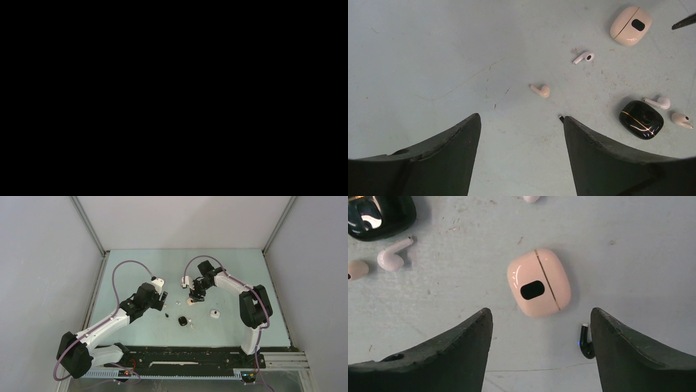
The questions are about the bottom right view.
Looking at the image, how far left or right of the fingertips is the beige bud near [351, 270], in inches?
5.8 in to the left.
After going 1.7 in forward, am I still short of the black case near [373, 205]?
Yes.
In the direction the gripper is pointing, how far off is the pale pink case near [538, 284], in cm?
3.6 cm.
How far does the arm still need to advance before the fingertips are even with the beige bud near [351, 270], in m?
0.045 m.
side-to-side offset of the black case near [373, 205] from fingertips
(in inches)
4.6 in to the left.
